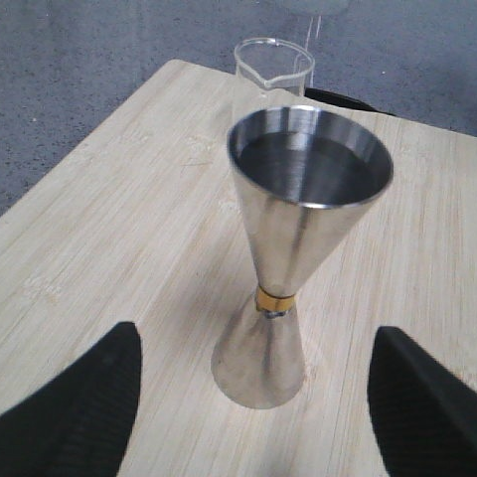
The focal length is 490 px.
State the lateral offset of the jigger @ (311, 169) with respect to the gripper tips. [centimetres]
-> Right 1.7 centimetres.
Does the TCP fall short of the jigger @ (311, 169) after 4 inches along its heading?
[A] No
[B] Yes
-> A
